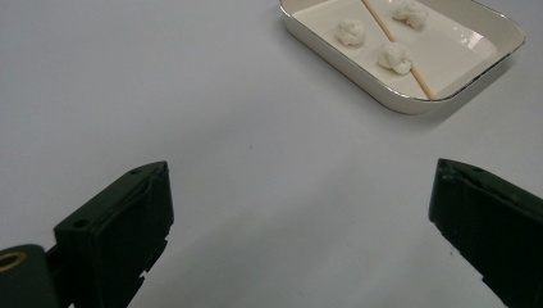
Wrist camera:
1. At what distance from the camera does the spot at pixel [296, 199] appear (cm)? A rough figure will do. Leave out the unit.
14
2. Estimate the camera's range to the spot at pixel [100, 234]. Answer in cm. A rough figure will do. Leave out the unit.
6
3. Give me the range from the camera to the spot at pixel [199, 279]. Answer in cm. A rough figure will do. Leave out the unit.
12
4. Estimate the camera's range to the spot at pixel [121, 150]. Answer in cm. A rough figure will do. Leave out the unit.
15
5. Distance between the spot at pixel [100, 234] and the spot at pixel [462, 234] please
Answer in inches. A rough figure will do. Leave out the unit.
4
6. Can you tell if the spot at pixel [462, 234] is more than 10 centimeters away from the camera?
no
